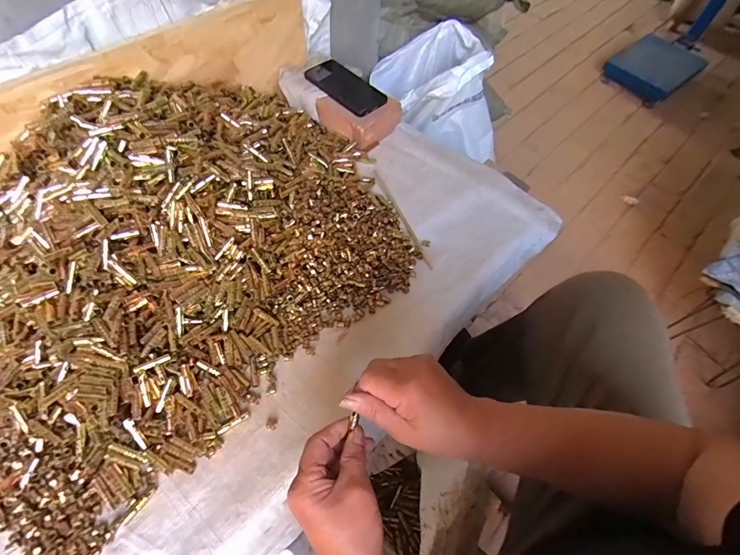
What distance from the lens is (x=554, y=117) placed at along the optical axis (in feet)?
4.956

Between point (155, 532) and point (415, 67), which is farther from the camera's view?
point (415, 67)

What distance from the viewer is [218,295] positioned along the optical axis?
1.641ft

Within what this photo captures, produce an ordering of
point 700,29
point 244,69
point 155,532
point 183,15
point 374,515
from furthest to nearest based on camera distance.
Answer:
point 700,29 → point 244,69 → point 183,15 → point 155,532 → point 374,515

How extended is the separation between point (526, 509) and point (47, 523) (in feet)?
1.720

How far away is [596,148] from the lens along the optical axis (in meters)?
1.469

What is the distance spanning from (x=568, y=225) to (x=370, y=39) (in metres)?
0.881

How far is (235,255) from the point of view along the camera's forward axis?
0.519m

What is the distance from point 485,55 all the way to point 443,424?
732 mm

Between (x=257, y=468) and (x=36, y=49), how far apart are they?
581 millimetres

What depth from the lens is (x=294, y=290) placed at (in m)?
0.530

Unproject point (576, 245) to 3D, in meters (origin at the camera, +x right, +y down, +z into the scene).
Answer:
(0.701, -0.107, 1.295)

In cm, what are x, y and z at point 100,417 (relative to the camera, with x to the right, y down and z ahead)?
(-29.8, 15.4, 42.0)

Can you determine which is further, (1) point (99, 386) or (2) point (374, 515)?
(1) point (99, 386)

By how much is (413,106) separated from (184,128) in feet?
1.664

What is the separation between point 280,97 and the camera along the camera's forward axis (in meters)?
0.742

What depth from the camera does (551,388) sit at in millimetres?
504

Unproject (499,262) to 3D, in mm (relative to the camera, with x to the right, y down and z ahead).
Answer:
(197, -24, 582)

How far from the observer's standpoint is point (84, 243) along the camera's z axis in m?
0.455

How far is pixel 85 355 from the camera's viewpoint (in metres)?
0.432

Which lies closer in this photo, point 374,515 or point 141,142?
point 374,515

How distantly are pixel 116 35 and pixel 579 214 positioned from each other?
133.1 centimetres

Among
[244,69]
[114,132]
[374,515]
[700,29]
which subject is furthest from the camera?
[700,29]
